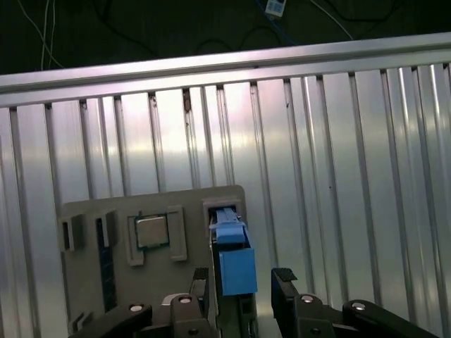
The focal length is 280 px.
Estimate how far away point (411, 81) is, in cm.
33.8
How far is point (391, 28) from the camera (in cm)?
120.9
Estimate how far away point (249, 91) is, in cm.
33.0
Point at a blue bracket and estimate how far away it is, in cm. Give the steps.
Pixel: (235, 250)
Edges: (218, 254), (252, 248)
Apparent span = sqrt((252 - 218)**2 + (254 - 248)**2) = 35 px
Physical span ~ 2.1 cm
Depth = focal length * physical span / apparent span = 280 * 2.1 / 35 = 16.8 cm
